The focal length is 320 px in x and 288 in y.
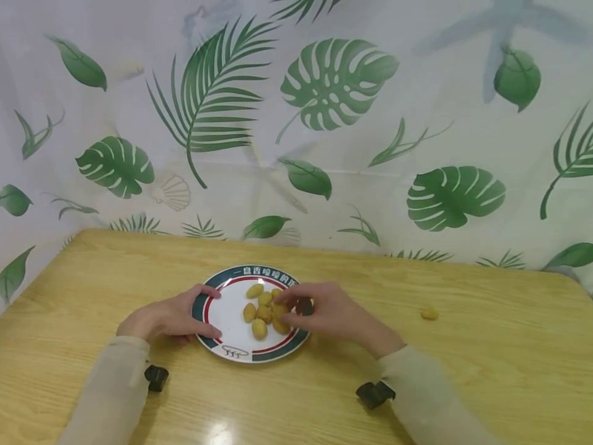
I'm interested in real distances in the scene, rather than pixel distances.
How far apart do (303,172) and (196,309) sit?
0.308 m

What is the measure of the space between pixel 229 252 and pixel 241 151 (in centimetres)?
24.4

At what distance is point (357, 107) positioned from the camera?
474 mm

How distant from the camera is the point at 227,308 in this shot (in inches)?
20.77

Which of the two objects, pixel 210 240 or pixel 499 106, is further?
pixel 210 240

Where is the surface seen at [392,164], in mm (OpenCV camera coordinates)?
(150, -102, 538)

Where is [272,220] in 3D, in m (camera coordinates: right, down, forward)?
(-0.047, -0.005, 0.631)

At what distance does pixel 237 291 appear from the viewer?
554 mm

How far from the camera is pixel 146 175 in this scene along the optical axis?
1.852 feet

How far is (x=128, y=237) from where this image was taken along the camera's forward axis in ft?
2.152

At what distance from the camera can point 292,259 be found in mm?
643

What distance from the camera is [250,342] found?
1.579 ft

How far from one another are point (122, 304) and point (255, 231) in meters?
0.288

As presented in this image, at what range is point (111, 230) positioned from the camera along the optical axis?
667 mm

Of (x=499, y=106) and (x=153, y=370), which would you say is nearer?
(x=153, y=370)

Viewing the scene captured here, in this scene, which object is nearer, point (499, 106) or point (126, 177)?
point (499, 106)

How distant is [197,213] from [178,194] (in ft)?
0.197

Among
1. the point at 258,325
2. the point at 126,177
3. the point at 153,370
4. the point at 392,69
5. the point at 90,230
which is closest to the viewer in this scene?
the point at 153,370

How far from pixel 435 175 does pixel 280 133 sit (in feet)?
0.849

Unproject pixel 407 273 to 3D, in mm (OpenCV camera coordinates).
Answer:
(207, 108, 645)

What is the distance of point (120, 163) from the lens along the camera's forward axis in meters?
0.551

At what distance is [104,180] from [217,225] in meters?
0.243

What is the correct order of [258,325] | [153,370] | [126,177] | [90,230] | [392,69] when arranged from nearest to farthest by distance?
[153,370] < [392,69] < [258,325] < [126,177] < [90,230]
